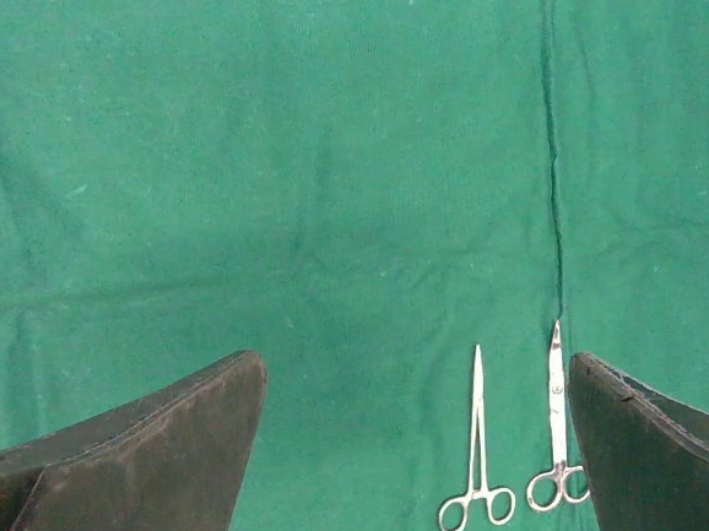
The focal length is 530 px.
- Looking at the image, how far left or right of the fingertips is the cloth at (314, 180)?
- left: 6.2 centimetres
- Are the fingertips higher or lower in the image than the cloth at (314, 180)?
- lower
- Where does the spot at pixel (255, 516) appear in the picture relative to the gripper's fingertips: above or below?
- below
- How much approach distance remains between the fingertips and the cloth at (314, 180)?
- 15.4 centimetres
